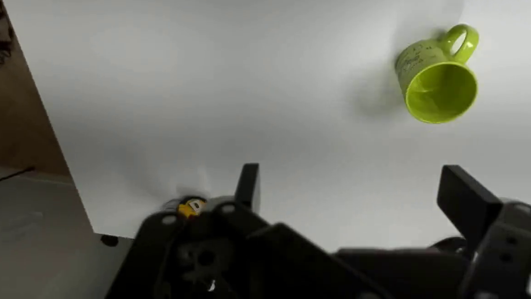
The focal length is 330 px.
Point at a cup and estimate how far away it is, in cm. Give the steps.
Pixel: (438, 83)
Edges: (429, 39), (460, 114)
Span in the image = √((460 - 429)² + (114 - 39)²) = 81 px
Actual span ≈ 11.0 cm
Depth = focal length · actual span / span in the image = 330 · 11.0 / 81 = 44.8 cm
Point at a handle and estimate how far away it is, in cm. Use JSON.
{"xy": [466, 50], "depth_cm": 40.2}
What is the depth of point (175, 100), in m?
0.59
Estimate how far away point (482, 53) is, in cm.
47.4
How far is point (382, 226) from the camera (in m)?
0.69
